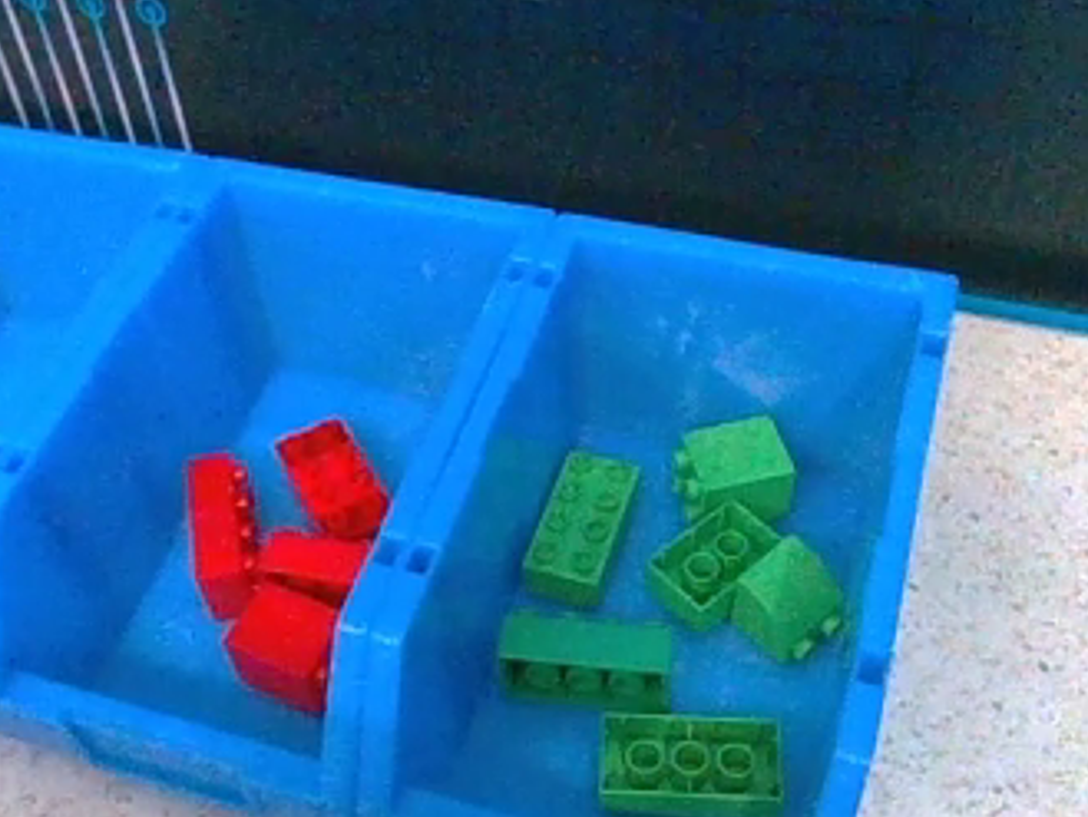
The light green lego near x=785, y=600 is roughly 4.0 centimetres across.
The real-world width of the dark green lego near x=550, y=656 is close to 3.2 centimetres.
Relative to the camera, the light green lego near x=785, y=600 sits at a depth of 48.6 centimetres.
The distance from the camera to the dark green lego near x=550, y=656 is 47.6 centimetres.
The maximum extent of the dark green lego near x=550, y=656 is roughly 6.3 centimetres.
